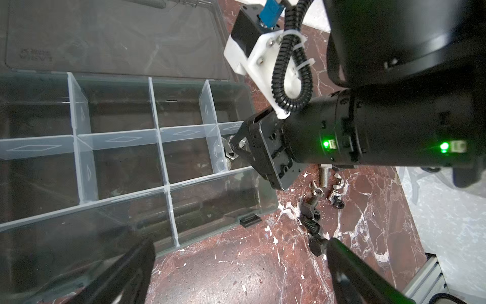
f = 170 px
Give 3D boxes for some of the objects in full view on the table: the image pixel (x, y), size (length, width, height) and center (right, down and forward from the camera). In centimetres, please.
- black bolt: [313, 228]; [3.4, 1.4, 1.8]; [12.4, 13.0, 32.7] cm

